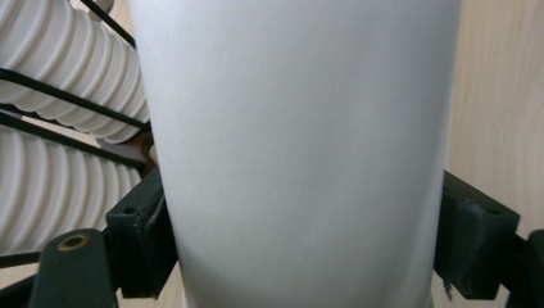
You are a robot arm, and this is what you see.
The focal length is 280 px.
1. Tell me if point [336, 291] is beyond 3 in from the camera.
No
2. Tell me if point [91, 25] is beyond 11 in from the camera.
No
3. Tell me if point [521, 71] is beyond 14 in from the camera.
No
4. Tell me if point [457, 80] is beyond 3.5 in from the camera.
Yes
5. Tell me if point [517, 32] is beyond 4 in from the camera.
Yes
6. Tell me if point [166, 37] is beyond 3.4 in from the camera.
No
